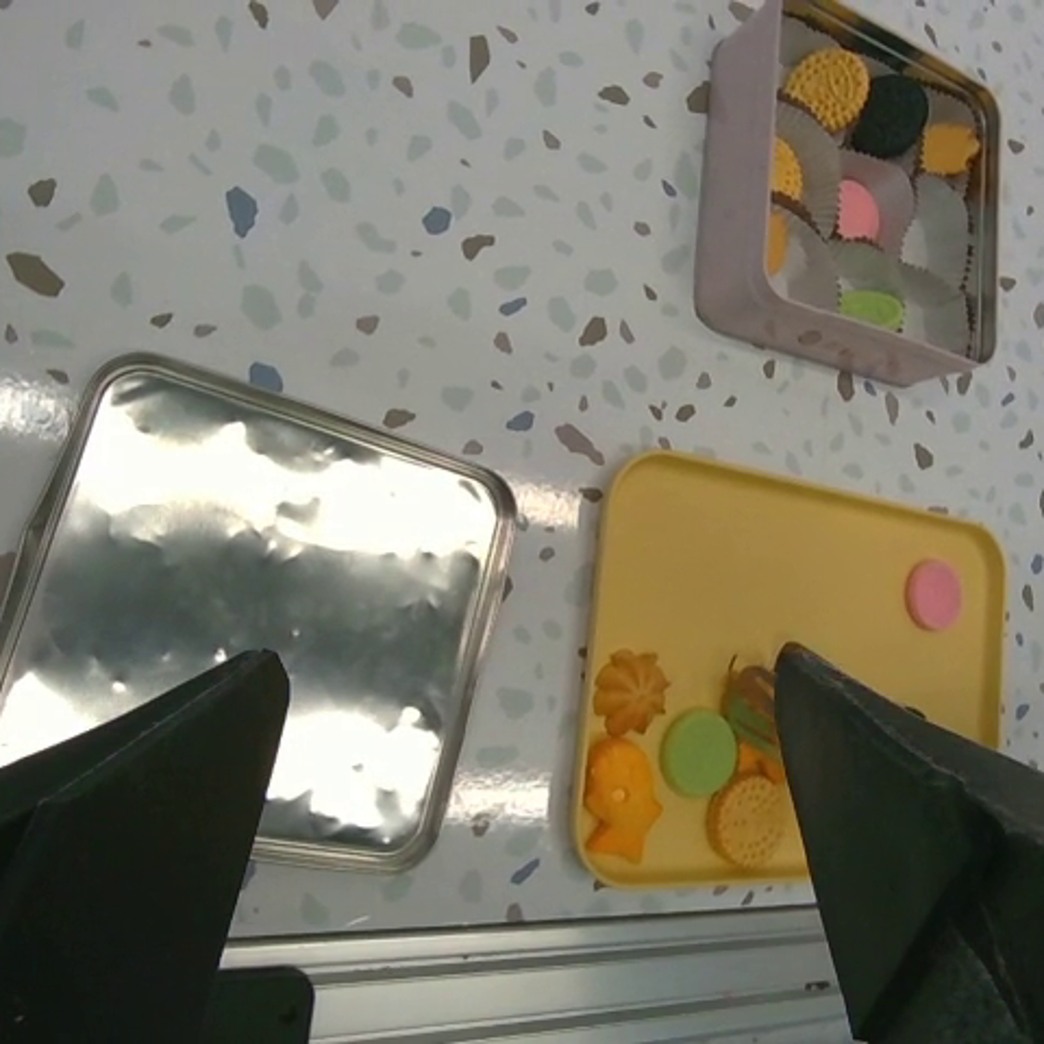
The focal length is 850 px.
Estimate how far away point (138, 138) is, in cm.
34.5
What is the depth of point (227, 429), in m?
0.35
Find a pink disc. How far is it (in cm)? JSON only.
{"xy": [934, 586], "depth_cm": 53.3}
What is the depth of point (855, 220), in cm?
50.8
